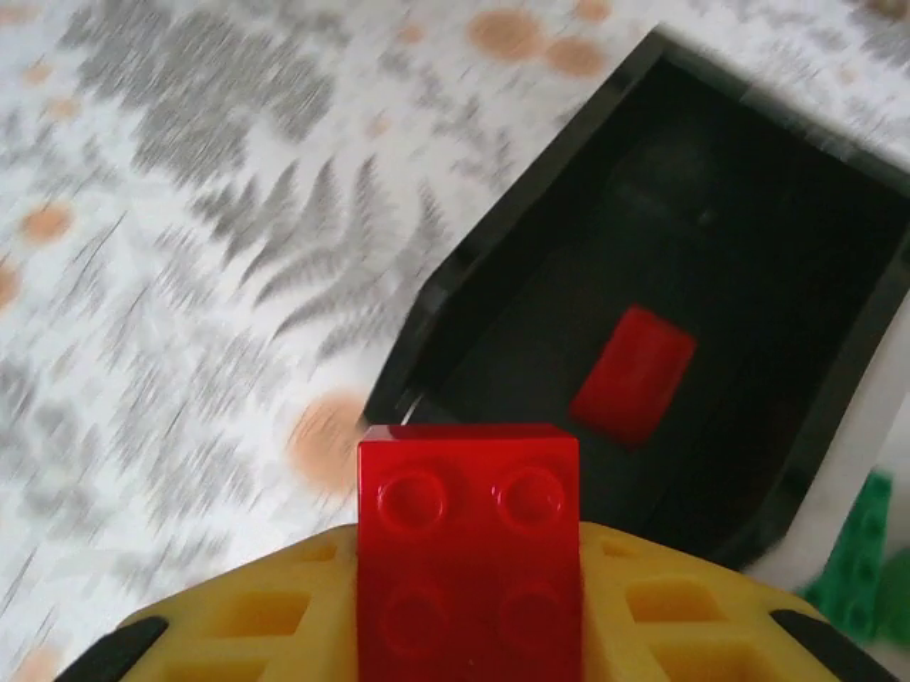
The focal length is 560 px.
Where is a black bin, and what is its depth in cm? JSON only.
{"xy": [687, 199], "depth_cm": 24.8}
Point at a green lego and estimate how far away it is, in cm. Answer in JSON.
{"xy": [842, 593], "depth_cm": 19.2}
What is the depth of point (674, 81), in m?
0.206
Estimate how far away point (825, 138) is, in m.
0.191
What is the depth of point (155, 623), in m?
0.062
